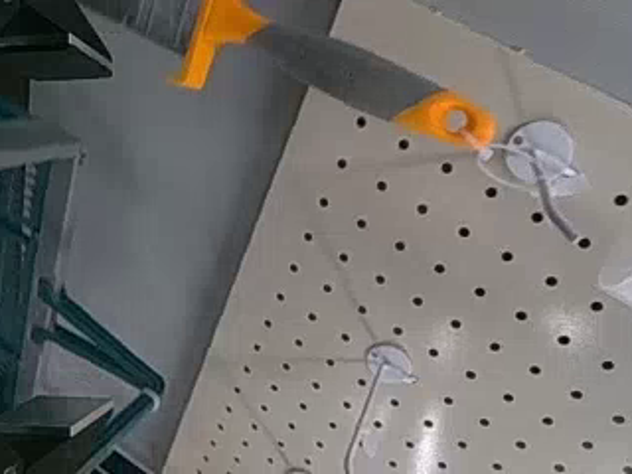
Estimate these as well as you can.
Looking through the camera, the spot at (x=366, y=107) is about 0.188 m away.
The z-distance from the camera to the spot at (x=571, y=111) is 0.215 m.
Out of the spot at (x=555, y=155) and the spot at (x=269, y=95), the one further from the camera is the spot at (x=269, y=95).
